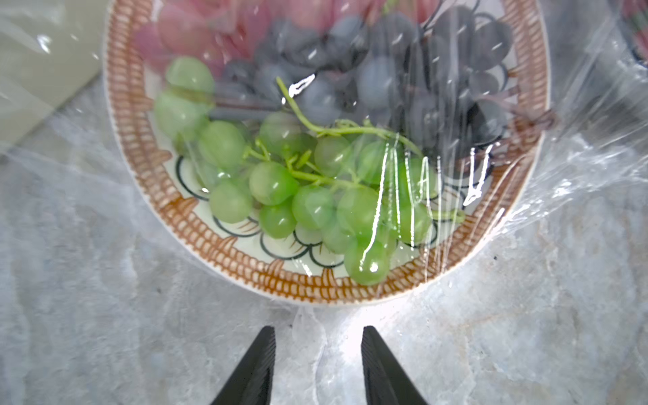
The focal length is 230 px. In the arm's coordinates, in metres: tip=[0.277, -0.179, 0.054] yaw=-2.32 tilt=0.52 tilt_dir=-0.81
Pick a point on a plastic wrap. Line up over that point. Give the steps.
Plastic wrap: pixel (561, 175)
Spot straight below the gripper: (317, 299)
Error right in the image: about 0.153 m
Error up in the image: about 0.070 m
Image right, in the arm's axes = (cos(yaw), sin(yaw)) = (cos(-2.32), sin(-2.32)) = (-0.681, -0.732)
Image up, in the arm's axes = (-sin(yaw), cos(yaw)) = (0.732, -0.681)
Move = error right * image right + error up * image up = 0.153 * (-0.681, -0.732) + 0.070 * (0.732, -0.681) = (-0.053, -0.160) m
New position = tip + move = (0.277, -0.179) + (-0.053, -0.160) = (0.224, -0.339) m
Length of the move = sqrt((-0.053)^2 + (-0.160)^2) = 0.169 m
Lined up to begin with (within 0.02 m)? 0.169 >= 0.02, so no
